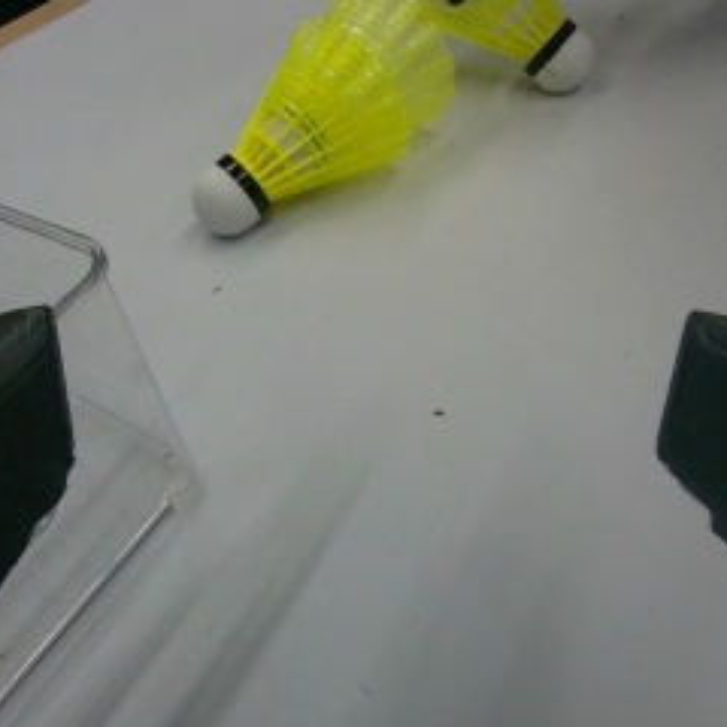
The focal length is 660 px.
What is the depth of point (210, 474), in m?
0.18
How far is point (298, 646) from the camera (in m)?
0.15
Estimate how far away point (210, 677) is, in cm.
14.7
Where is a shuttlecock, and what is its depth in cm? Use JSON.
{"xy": [361, 83], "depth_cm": 24.5}
